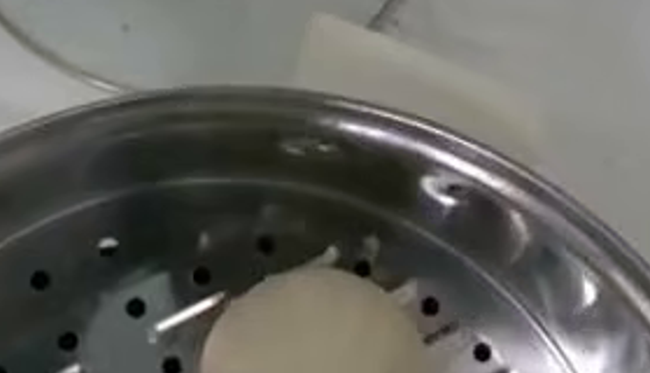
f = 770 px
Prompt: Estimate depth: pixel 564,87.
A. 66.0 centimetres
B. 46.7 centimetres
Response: B

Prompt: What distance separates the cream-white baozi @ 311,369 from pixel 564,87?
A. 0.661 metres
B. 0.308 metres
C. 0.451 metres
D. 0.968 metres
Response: B

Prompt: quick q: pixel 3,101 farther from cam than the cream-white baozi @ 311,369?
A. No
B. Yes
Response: B

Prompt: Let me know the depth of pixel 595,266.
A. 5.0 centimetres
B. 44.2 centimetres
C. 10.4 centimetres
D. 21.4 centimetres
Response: D

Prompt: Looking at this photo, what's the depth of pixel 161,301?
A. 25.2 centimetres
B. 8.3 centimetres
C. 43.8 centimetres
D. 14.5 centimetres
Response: A

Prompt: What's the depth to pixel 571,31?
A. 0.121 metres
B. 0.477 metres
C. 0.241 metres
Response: B

